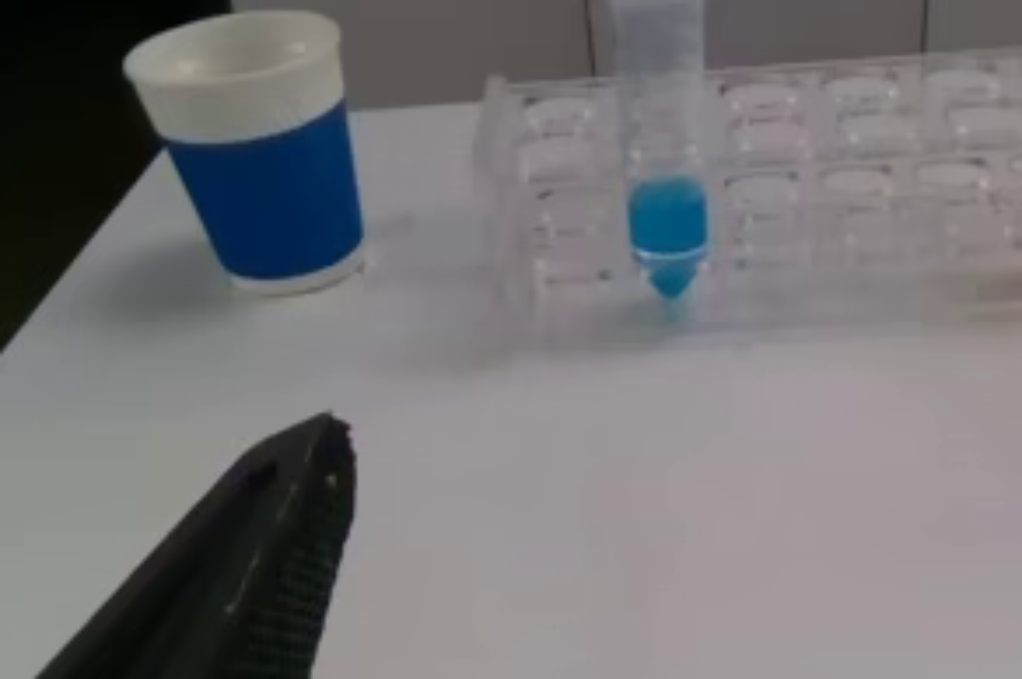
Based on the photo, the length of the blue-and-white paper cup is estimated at 10.7 cm.
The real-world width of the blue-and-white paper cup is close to 6.4 cm.
